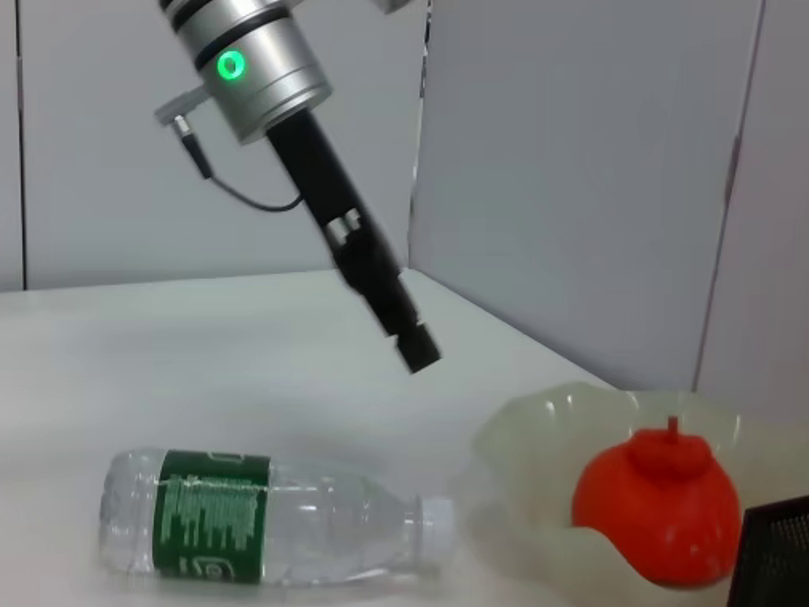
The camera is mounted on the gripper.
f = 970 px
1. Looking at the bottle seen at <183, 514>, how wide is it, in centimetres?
6.1 centimetres
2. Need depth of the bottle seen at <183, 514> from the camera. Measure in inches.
18.8 inches
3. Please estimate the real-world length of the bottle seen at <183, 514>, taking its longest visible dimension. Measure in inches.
7.4 inches
